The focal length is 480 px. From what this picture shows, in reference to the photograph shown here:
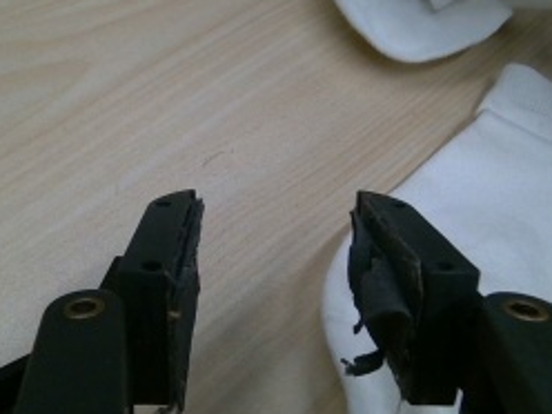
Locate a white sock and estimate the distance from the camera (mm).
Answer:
(419,16), 199 mm

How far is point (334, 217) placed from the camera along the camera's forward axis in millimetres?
153

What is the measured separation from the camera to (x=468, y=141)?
17.8 cm

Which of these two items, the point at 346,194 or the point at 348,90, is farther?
the point at 348,90

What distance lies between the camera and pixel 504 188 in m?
0.173

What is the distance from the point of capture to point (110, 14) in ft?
0.597

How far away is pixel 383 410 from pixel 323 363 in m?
0.018

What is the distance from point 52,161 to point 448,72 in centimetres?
15.5

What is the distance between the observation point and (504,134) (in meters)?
0.181

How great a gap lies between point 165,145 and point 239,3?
0.081 meters

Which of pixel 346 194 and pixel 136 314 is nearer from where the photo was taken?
pixel 136 314

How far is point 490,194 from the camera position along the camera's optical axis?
0.170 m

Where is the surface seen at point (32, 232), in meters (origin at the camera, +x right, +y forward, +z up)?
(-0.068, 0.130, -0.007)

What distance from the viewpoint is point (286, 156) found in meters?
0.162

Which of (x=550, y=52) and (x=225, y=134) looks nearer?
(x=225, y=134)

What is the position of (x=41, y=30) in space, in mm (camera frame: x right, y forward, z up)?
(-87, 171, 65)

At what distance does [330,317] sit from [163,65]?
10.6cm

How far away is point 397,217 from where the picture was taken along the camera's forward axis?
92mm
